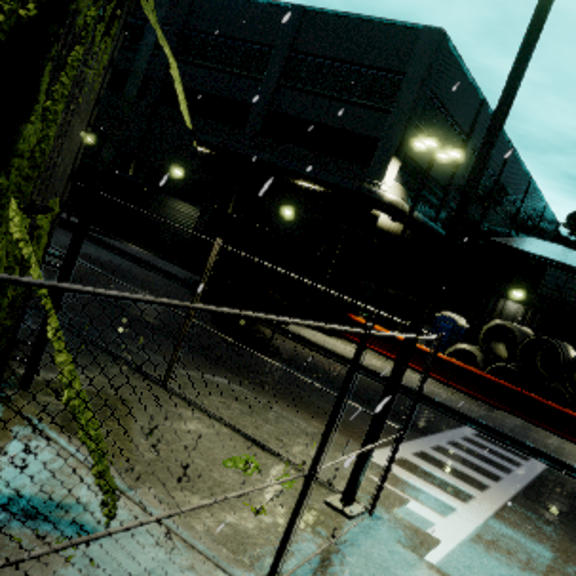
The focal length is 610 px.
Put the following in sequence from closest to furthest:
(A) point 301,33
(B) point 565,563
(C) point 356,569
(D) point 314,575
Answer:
1. (D) point 314,575
2. (C) point 356,569
3. (B) point 565,563
4. (A) point 301,33

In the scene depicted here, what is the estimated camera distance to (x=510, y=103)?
8.93 m

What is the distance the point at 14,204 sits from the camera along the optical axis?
6.32m

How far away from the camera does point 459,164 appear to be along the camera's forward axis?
114 ft

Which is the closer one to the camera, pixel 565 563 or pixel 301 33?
pixel 565 563

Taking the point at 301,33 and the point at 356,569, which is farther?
the point at 301,33

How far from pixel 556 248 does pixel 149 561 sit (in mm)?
40234

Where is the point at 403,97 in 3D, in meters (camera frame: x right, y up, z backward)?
(5.53, 8.85, -28.14)

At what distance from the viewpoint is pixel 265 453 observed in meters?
10.7

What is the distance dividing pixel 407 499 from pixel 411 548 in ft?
7.18

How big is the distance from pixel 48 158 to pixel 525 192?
46668 millimetres

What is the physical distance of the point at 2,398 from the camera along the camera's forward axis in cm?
885

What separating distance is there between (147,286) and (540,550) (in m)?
17.5

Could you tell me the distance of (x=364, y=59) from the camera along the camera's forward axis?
97.8 feet

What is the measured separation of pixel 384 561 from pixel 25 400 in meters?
5.78

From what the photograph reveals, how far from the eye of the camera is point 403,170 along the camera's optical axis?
97.8 feet

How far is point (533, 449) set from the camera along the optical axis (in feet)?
63.2

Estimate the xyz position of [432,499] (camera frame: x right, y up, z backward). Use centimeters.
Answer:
(292, -420, -1181)

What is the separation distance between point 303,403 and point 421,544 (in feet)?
20.8

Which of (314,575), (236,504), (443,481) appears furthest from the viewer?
(443,481)

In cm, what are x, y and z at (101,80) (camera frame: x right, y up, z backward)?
(-242, 274, -838)

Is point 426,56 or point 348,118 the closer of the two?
point 426,56

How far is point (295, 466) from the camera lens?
10.6 metres
